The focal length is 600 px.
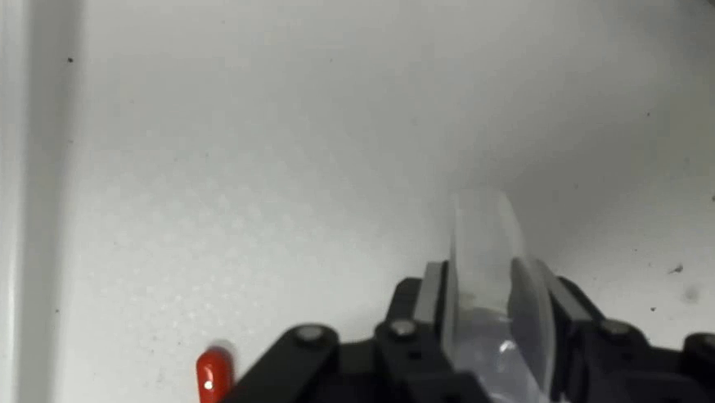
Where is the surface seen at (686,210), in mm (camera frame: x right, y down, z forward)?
(150, 4, 271)

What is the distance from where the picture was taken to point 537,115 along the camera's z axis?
10.63 inches

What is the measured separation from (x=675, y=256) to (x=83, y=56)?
29.6 centimetres

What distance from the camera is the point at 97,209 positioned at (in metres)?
0.316

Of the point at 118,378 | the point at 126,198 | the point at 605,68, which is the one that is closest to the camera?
the point at 605,68

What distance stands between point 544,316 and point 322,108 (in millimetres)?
164

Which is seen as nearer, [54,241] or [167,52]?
[167,52]

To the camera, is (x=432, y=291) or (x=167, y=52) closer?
(x=432, y=291)

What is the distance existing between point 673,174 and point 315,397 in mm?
225

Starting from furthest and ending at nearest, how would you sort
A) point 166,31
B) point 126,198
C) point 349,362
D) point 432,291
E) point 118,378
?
point 118,378 > point 126,198 > point 166,31 > point 432,291 > point 349,362

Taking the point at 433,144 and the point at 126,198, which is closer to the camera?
the point at 433,144

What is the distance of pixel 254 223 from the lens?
306 mm

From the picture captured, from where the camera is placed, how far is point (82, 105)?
0.990 feet

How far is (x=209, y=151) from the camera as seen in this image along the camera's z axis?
0.980ft

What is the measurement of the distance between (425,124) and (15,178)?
199 millimetres

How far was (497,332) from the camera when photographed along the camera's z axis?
0.157 m

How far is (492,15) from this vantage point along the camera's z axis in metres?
0.262

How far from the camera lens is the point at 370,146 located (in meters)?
0.286

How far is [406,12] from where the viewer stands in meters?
0.268

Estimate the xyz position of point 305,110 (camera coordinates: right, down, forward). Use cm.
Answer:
(-2.4, -4.3, 28.6)

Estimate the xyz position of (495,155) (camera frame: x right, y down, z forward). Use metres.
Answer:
(0.064, -0.021, 0.278)

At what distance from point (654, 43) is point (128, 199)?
0.847 ft

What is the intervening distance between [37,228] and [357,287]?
16.8 centimetres
